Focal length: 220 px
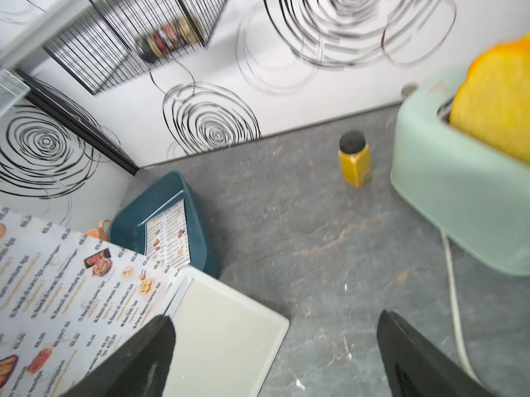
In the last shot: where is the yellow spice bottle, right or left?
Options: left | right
right
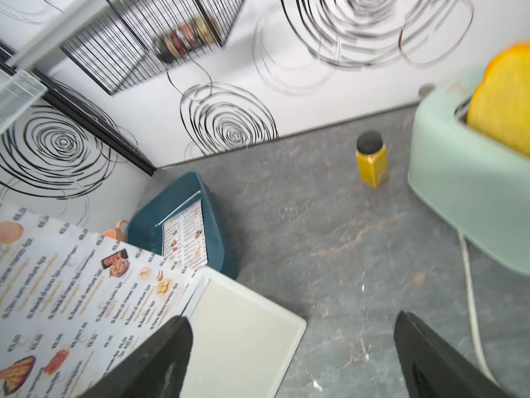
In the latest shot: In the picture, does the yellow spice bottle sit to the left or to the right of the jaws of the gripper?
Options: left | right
right
